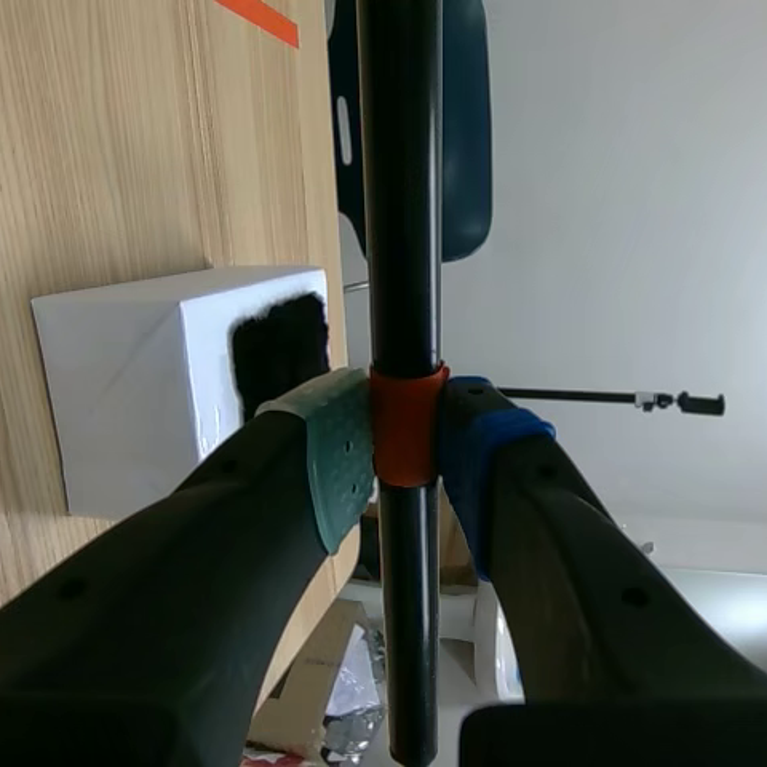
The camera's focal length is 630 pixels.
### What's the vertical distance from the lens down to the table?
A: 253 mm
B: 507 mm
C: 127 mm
A

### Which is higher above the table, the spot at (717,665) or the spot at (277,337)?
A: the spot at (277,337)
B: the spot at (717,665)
B

